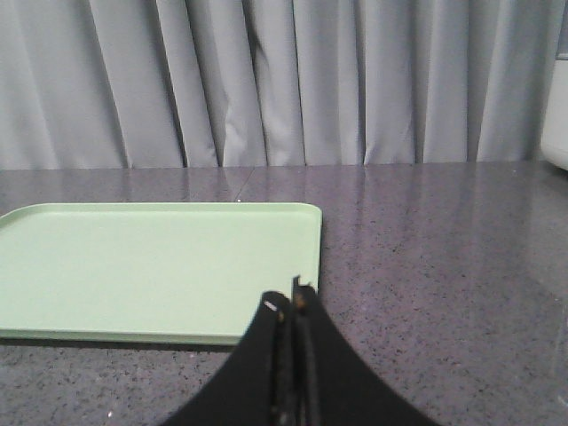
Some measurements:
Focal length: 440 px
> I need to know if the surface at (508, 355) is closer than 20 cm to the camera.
nope
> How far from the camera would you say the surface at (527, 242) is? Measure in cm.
Close to 42.0 cm.
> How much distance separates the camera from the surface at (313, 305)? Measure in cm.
Roughly 10.1 cm.
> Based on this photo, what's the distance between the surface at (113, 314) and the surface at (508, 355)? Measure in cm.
About 27.1 cm apart.
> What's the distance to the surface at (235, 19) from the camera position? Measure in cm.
Roughly 70.1 cm.
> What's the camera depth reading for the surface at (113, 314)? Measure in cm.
It's roughly 32.9 cm from the lens.
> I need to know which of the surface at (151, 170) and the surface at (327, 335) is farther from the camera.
The surface at (151, 170) is further away.
